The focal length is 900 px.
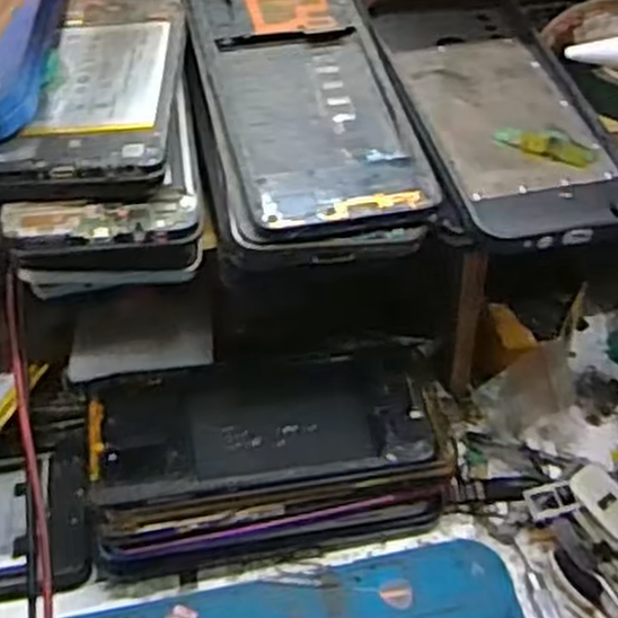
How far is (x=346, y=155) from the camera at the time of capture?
358 millimetres

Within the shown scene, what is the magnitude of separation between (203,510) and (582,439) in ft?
0.704

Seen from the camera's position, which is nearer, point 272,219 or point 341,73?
point 272,219

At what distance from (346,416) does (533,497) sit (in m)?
0.111

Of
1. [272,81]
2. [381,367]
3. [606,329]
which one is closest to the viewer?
[272,81]

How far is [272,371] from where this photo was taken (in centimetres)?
44.6

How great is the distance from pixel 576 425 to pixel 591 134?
17.8cm

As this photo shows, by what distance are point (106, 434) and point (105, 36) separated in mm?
177

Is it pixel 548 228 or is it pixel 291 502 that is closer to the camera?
pixel 548 228

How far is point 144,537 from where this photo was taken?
15.96 inches

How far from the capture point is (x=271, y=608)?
43.2cm

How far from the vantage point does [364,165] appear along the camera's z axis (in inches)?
13.87

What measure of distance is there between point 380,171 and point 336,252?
1.52 inches

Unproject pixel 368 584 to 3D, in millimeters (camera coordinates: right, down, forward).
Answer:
(29, 133, 438)

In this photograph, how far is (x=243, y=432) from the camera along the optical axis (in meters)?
0.420

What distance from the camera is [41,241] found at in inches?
12.66

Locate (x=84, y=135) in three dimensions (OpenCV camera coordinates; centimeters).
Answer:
(-8.5, -6.5, 33.7)

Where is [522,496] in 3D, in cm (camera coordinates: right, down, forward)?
(10.9, 9.5, 46.1)

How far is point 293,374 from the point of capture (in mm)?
445

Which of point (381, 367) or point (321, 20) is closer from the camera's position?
point (321, 20)

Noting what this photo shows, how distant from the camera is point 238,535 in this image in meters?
0.414

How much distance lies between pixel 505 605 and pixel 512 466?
0.076 m

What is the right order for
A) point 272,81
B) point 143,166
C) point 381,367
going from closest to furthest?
1. point 143,166
2. point 272,81
3. point 381,367
